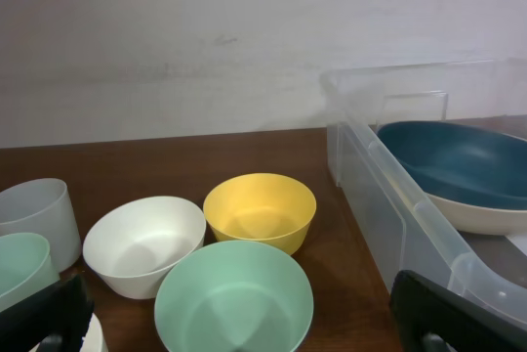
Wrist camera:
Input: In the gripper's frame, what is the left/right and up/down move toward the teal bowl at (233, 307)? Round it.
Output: 1 centimeter to the left and 15 centimeters down
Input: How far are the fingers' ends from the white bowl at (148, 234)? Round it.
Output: 29 centimeters
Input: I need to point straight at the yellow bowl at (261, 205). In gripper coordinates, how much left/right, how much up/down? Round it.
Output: 2 centimeters to the right, then 14 centimeters down
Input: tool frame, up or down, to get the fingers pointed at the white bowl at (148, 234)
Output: down
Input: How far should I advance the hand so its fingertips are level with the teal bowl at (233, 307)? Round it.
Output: 13 centimeters
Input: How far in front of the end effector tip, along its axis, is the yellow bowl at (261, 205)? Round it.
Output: 27 centimeters
